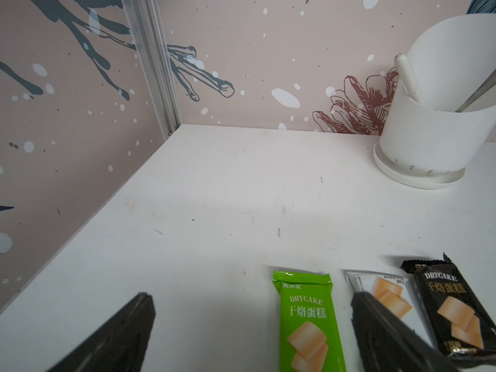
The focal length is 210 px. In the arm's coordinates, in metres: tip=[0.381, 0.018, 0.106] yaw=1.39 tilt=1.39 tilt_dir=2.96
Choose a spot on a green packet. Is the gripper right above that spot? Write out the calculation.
Green packet: at (309, 335)
Spot straight below the gripper: (256, 366)
Offset right in the picture ≈ 0.040 m
Offset up in the picture ≈ 0.014 m
Picture right, in the arm's axes = (cos(yaw), sin(yaw)) = (cos(1.39), sin(1.39)) = (0.180, 0.984)
Picture up, in the arm's axes = (-sin(yaw), cos(yaw)) = (-0.984, 0.180)
Move = offset right × picture right + offset up × picture up = 0.040 × (0.180, 0.984) + 0.014 × (-0.984, 0.180) = (-0.007, 0.042) m
Target = tip + move = (0.381, 0.018) + (-0.007, 0.042) = (0.374, 0.060) m
Length of the move = √((-0.007)² + 0.042²) = 0.043 m
Lined up (within 0.02 m)? 0.043 ≥ 0.02, so no
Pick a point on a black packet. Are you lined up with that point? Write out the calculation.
Black packet: at (471, 341)
Spot straight below the gripper: (256, 366)
Offset right in the picture ≈ 0.156 m
Offset up in the picture ≈ 0.009 m
Picture right, in the arm's axes = (cos(yaw), sin(yaw)) = (cos(1.39), sin(1.39)) = (0.180, 0.984)
Picture up, in the arm's axes = (-sin(yaw), cos(yaw)) = (-0.984, 0.180)
Move = offset right × picture right + offset up × picture up = 0.156 × (0.180, 0.984) + 0.009 × (-0.984, 0.180) = (0.019, 0.155) m
Target = tip + move = (0.381, 0.018) + (0.019, 0.155) = (0.400, 0.173) m
Length of the move = √(0.019² + 0.155²) = 0.156 m
Lined up (within 0.02 m)? 0.156 ≥ 0.02, so no
